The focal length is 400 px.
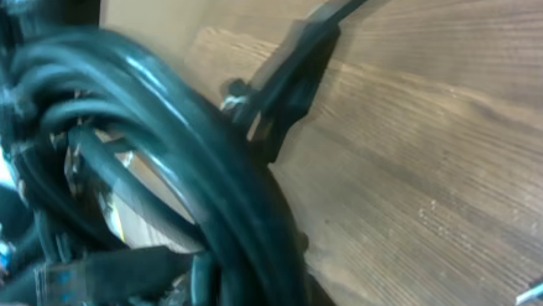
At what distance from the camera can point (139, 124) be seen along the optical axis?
0.252 feet

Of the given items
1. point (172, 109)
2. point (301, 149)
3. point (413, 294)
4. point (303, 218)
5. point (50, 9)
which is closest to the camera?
point (172, 109)

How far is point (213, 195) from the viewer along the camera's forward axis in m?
0.073

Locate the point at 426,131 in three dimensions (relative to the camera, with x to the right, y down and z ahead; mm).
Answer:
(120, -16, 314)

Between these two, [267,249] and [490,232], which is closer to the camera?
[267,249]

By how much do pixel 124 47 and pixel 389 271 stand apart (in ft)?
0.875

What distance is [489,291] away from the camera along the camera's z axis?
238 millimetres

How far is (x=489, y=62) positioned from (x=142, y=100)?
0.291 metres

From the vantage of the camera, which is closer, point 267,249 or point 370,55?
point 267,249

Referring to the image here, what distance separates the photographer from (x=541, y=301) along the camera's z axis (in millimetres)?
217

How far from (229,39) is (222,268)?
0.673 metres

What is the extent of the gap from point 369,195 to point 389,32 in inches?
6.49

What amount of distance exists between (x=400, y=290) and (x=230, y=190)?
246 millimetres

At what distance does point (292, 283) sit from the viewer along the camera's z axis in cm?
7.8

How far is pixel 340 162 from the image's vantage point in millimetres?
372

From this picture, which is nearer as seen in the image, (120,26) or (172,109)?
(172,109)

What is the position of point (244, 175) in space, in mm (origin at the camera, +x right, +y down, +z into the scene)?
(-5, 4, 73)

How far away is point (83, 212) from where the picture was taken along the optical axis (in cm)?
11.5

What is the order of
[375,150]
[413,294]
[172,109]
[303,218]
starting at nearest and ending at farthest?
[172,109]
[413,294]
[375,150]
[303,218]

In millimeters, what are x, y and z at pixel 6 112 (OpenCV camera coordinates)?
(-57, -9, 84)

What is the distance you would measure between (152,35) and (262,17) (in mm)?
330

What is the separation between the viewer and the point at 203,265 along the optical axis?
80 mm

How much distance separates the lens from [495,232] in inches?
9.76
